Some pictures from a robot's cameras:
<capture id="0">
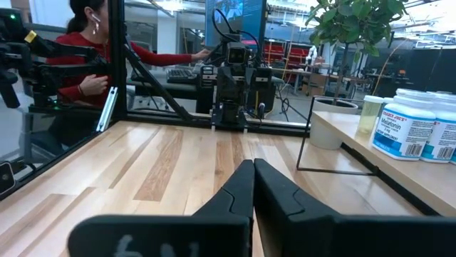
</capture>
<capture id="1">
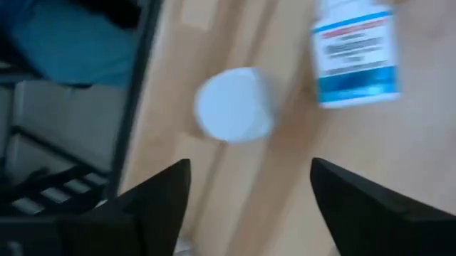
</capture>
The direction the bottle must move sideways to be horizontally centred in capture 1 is left.
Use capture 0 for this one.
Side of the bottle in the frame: right.
